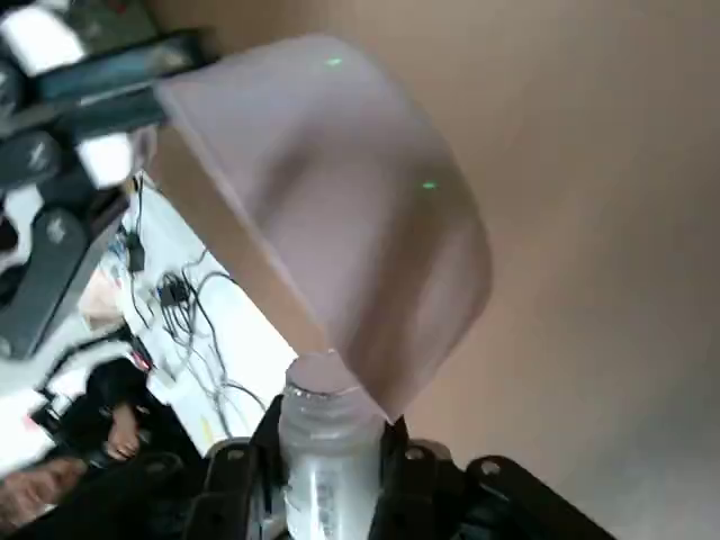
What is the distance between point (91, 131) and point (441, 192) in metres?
0.150

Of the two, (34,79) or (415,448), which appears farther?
(34,79)

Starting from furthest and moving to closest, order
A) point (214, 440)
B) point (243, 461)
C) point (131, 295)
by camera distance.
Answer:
point (131, 295), point (214, 440), point (243, 461)

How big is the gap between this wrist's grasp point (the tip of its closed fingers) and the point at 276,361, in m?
0.601

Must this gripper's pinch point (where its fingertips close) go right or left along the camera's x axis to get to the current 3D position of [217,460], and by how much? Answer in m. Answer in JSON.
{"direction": "left", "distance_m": 0.027}

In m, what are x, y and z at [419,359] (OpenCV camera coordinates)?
(0.016, 0.024, 0.126)

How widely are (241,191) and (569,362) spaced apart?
1.122ft

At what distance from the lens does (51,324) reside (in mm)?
220

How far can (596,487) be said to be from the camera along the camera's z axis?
37.8 centimetres

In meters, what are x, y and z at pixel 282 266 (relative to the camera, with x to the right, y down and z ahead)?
(-0.020, -0.003, 0.112)

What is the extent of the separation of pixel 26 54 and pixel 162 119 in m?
0.067

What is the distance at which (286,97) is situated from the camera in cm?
11.8

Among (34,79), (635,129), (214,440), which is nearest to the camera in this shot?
(34,79)

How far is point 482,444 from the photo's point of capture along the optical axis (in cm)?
45.8

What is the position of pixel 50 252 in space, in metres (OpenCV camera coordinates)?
(-0.145, -0.011, 0.201)

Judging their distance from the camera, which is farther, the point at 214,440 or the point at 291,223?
the point at 214,440

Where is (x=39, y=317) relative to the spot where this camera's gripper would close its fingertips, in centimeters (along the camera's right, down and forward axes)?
(-15.2, -3.0, 5.9)

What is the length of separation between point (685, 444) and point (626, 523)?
0.325 ft

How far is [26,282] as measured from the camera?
0.207 m

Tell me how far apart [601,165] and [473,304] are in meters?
0.234

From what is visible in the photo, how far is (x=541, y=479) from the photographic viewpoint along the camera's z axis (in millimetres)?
415

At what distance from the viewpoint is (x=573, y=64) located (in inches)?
12.08

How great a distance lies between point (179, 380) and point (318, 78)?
3.790 ft

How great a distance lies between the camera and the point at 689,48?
0.860 ft

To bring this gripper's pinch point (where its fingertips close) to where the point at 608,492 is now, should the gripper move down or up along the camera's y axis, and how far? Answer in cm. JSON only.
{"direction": "down", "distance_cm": 13.5}

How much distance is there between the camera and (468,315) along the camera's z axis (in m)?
0.138
